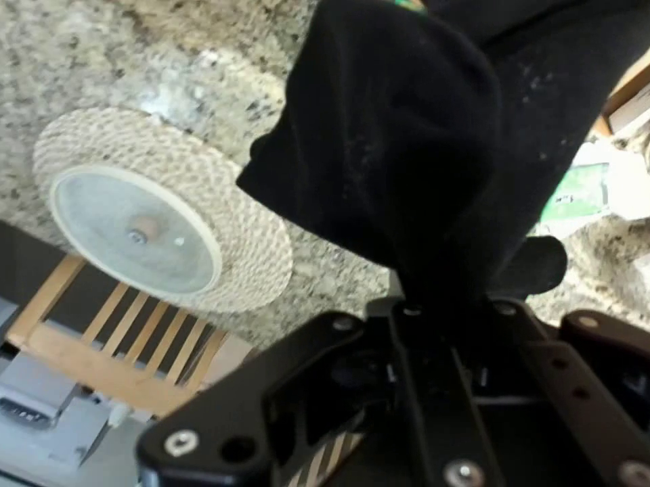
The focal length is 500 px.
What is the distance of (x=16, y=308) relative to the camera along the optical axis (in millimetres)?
3277

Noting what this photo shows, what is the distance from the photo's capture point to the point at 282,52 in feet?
1.87

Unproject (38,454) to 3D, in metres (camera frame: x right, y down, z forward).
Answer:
(-1.855, 1.371, 3.299)

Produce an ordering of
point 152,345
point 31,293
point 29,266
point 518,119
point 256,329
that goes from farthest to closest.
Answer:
point 31,293 > point 29,266 > point 152,345 > point 256,329 > point 518,119

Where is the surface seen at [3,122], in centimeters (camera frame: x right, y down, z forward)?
(-41.2, -15.6, 65.3)

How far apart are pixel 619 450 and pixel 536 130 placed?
0.243ft

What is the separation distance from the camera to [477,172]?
4.66 inches

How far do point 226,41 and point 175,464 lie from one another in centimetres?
51.7

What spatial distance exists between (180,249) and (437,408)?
650 mm

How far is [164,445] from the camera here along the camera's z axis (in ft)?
0.28

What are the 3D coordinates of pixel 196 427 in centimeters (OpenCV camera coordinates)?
(-2.3, 3.2, 8.8)

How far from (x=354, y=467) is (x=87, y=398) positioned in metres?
3.95

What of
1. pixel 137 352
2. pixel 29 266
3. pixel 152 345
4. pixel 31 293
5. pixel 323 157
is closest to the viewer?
pixel 323 157

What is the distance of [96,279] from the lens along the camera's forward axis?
108.81 inches

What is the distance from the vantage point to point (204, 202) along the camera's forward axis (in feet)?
2.14

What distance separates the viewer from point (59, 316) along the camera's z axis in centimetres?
323.2

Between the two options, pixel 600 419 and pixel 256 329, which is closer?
pixel 600 419

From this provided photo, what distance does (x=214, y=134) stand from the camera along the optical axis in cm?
57.3

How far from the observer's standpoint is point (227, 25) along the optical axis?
55.2cm

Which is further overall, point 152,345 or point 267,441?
point 152,345

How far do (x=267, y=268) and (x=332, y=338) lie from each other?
610mm

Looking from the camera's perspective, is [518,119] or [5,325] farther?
[5,325]

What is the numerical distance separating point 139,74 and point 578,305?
0.58 metres
